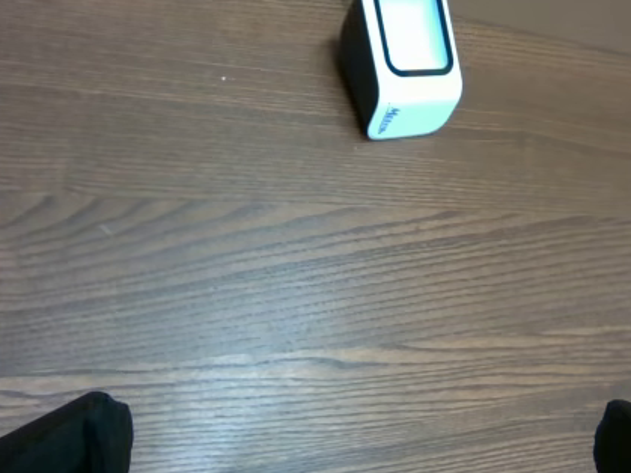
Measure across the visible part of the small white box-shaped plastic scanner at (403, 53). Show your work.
Actual span ≈ 10.3 cm
Endpoints: (342, 66), (454, 44)
Span in pixels = √((454 - 342)² + (66 - 44)²) = 114 px
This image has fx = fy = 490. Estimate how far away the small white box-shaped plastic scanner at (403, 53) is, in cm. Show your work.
Distance from the camera = focal length · actual span / span in pixels = 490 · 10.3 / 114 = 44.3 cm
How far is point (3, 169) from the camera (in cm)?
33.1
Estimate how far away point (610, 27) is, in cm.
62.7
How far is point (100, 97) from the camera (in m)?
0.377
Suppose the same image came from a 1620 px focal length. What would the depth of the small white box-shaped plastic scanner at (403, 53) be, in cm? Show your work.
Distance from the camera = focal length · actual span / span in pixels = 1620 · 10.3 / 114 = 146.4 cm
